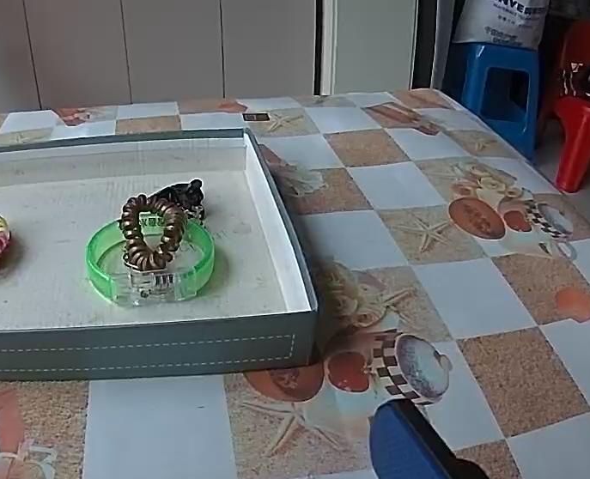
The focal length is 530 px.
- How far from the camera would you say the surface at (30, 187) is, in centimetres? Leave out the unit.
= 36.9
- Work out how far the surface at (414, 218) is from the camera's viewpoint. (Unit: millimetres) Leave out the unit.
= 376
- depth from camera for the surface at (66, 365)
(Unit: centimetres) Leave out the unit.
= 22.1
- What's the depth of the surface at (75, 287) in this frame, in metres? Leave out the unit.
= 0.278
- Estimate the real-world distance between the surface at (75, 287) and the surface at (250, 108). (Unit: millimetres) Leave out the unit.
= 312
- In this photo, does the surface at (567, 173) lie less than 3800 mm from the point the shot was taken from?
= Yes
